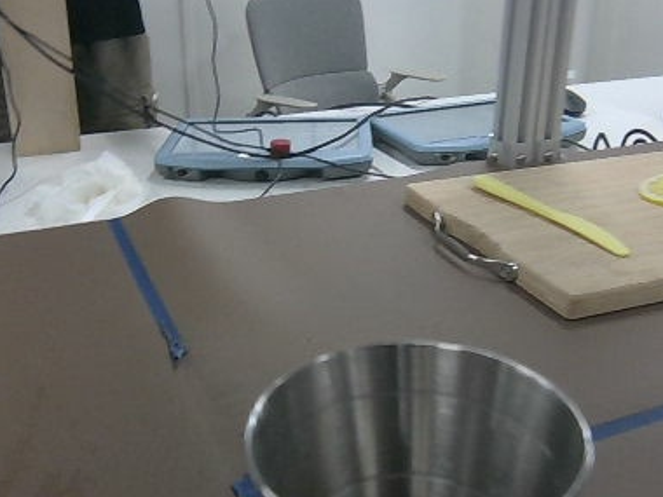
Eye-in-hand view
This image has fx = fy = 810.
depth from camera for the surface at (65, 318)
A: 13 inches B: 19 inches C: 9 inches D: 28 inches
B: 19 inches

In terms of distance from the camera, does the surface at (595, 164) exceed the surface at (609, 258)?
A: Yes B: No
A: Yes

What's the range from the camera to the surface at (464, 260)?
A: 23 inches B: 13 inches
A: 23 inches

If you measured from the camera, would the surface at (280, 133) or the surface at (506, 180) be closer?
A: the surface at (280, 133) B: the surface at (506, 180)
B: the surface at (506, 180)

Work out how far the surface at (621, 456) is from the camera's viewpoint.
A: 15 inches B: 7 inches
A: 15 inches

